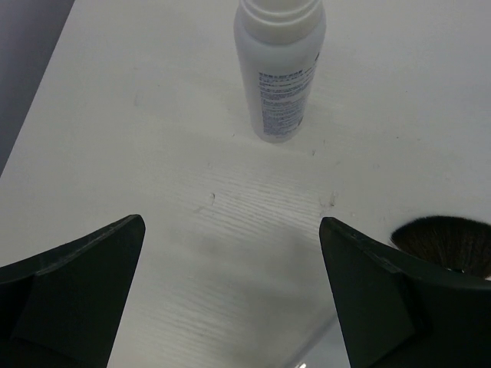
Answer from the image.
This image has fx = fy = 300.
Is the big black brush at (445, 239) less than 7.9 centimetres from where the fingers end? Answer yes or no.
no
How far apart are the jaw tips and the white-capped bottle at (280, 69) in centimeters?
7.9 centimetres
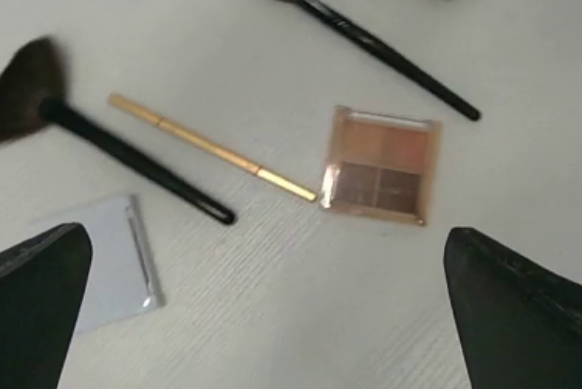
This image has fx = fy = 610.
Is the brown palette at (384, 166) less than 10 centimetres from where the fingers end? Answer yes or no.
no
